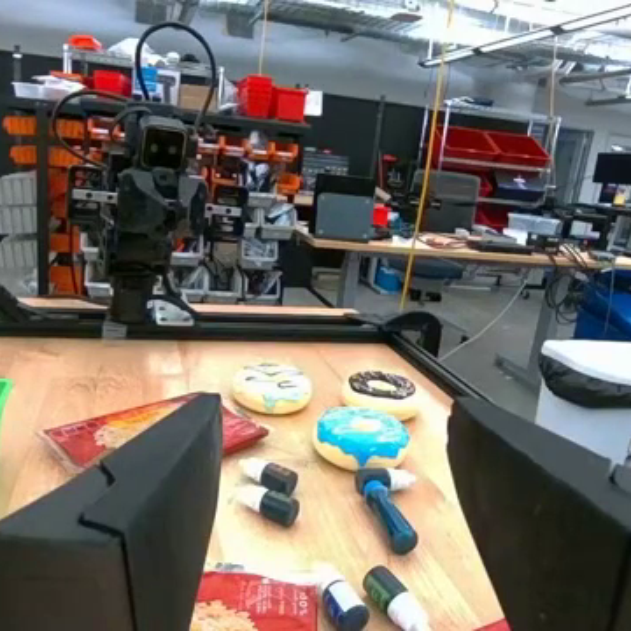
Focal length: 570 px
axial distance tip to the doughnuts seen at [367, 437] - 31.9 cm
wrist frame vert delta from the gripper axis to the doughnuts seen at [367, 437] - 20.6 cm down
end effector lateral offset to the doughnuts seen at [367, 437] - 6.4 cm to the right
